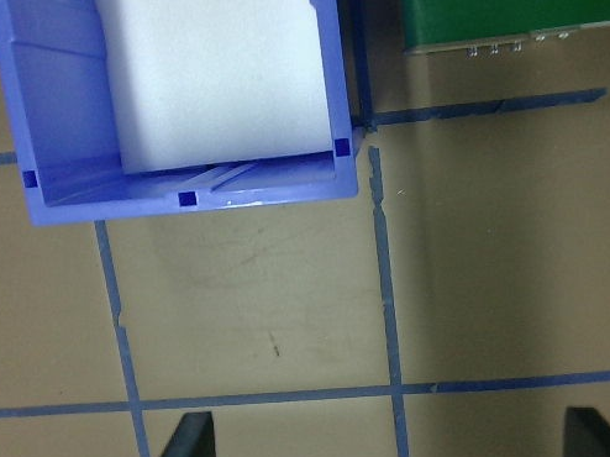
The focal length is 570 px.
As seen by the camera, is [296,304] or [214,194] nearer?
[214,194]

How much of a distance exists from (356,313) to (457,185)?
0.127 meters

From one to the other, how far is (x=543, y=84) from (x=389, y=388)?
0.262 m

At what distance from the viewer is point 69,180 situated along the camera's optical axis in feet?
1.180

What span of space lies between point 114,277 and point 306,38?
24.5cm

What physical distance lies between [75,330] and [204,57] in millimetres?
252

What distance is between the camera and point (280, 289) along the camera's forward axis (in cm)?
45.8

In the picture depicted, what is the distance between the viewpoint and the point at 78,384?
1.653 feet

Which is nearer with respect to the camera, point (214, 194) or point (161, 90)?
point (214, 194)

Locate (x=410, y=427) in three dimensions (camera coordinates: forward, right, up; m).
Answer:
(0.467, 0.087, -0.164)

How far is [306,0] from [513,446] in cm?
38.1

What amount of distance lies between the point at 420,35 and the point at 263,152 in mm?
142

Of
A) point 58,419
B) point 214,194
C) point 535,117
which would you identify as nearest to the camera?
point 214,194

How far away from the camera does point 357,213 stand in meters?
0.434

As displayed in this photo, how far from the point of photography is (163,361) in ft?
1.598

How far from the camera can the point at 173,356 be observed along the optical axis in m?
0.485

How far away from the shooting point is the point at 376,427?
47.2 cm

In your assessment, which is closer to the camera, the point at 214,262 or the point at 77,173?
the point at 77,173

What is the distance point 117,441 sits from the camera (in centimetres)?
51.1

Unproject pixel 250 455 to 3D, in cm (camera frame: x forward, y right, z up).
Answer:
(49.5, -4.6, -19.3)

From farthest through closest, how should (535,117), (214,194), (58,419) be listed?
(58,419) → (535,117) → (214,194)

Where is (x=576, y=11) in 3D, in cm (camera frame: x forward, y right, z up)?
(33.3, 16.3, 13.1)

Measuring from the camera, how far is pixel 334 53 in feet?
0.997
